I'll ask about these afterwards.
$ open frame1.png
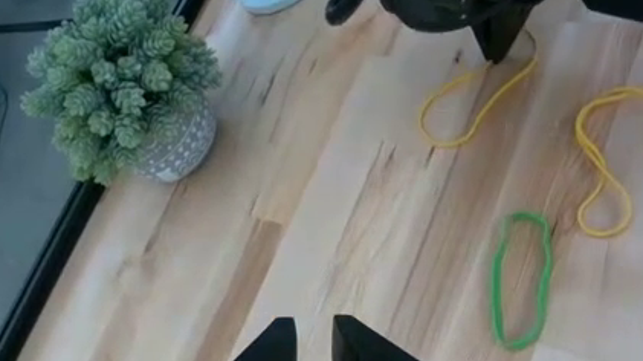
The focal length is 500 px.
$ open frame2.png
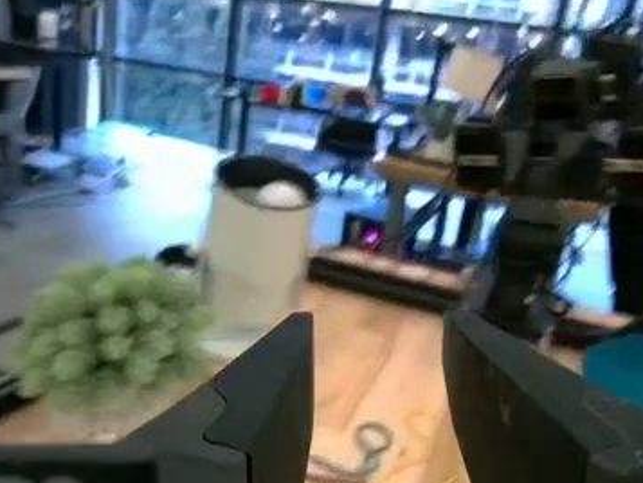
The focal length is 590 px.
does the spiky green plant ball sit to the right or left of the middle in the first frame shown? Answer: left
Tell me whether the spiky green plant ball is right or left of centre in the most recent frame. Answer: left
